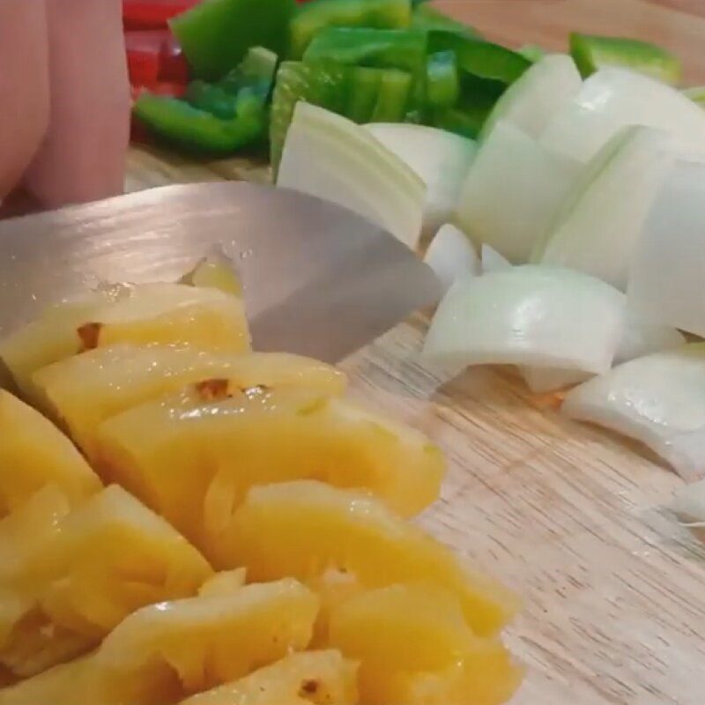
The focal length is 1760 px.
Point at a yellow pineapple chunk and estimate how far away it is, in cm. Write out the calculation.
Position in the image: (159, 376)
Edge pixels: (38, 392), (342, 374)
Span in pixels = √((342 − 38)² + (392 − 374)²) = 305 px
Real span ≈ 4.3 cm
Depth = focal length × real span ÷ span in pixels = 1760 × 4.3 ÷ 305 = 24.8 cm
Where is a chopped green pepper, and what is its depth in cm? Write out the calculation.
Position in the image: (202, 124)
Edge pixels: (135, 114), (265, 129)
Span in pixels = √((265 − 135)² + (129 − 114)²) = 131 px
Real span ≈ 2.9 cm
Depth = focal length × real span ÷ span in pixels = 1760 × 2.9 ÷ 131 = 39.0 cm
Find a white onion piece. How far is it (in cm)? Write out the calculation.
Position in the image: (528, 320)
Edge pixels: (431, 323), (621, 318)
Span in pixels = √((621 − 431)² + (323 − 318)²) = 190 px
Real span ≈ 3.3 cm
Depth = focal length × real span ÷ span in pixels = 1760 × 3.3 ÷ 190 = 30.6 cm
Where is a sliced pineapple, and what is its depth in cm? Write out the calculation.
Position in the image: (260, 450)
Edge pixels: (101, 456), (440, 453)
Span in pixels = √((440 − 101)² + (456 − 453)²) = 339 px
Real span ≈ 4.6 cm
Depth = focal length × real span ÷ span in pixels = 1760 × 4.6 ÷ 339 = 23.9 cm
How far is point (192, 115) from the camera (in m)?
0.382
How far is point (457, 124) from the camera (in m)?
0.389
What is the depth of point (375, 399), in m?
0.302
